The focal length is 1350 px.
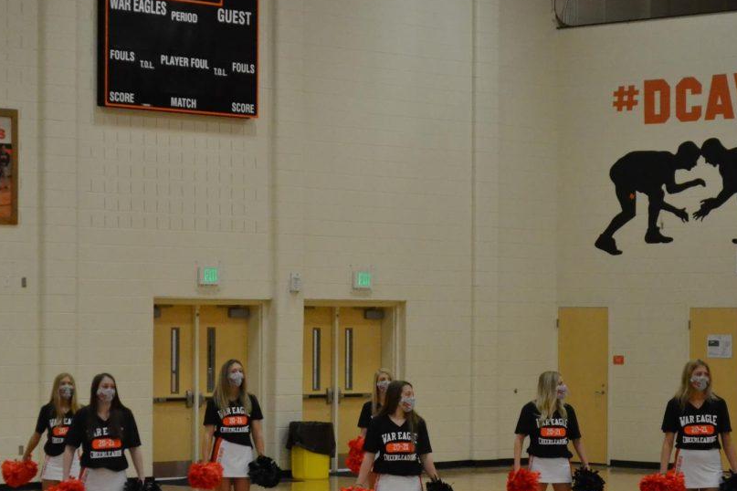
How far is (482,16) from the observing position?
22059 mm

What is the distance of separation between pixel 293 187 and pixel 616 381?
6.15 meters

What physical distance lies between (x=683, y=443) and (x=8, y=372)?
32.4 feet

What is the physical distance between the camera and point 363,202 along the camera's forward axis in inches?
820

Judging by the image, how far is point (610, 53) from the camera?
22040 mm

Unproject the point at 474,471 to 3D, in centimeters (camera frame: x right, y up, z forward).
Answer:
(168, -358, 2141)

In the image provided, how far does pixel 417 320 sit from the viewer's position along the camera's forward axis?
21.3 m

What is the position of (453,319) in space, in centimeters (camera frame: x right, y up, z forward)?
(136, -119, 2167)

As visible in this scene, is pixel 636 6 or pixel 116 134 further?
pixel 636 6

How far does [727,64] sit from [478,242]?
15.3ft

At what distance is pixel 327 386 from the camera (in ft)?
69.0

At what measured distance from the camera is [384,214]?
21008 millimetres

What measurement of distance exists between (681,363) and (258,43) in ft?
26.8

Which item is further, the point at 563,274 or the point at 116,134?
the point at 563,274

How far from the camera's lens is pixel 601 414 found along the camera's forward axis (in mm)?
21861

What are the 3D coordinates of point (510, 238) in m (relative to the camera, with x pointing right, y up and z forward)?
(2.32, 0.11, 22.14)

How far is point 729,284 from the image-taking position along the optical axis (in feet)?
68.1

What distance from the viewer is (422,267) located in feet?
70.1

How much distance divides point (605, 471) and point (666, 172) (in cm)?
479

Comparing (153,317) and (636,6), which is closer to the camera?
(153,317)

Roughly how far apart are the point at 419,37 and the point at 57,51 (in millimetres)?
6067
